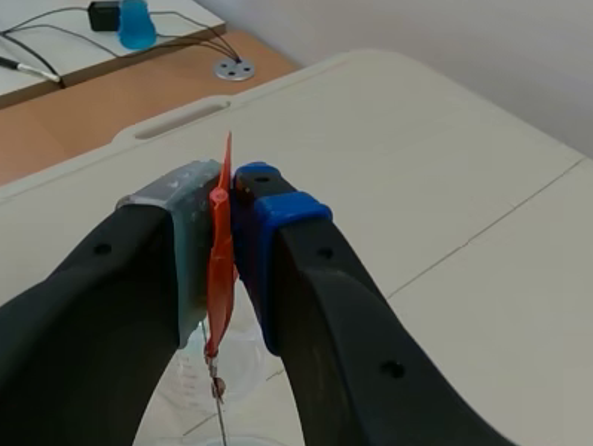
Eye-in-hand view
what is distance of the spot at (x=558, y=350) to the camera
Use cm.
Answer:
about 39.8 cm
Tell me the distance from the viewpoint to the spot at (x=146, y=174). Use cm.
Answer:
about 49.9 cm
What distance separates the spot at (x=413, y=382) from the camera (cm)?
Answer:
about 6.6 cm
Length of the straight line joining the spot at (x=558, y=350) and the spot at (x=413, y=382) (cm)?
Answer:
about 37.6 cm
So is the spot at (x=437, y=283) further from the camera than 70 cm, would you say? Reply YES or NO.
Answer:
NO
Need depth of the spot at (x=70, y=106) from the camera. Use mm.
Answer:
about 940 mm
